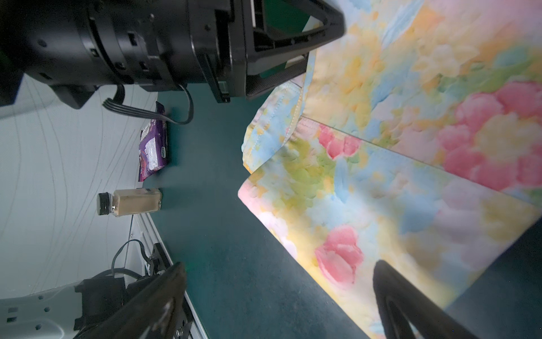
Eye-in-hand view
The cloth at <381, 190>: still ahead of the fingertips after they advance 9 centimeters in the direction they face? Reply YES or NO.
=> NO
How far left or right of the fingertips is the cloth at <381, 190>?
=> Around 8.2 centimeters right.
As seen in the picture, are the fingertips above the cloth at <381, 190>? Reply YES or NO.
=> NO.
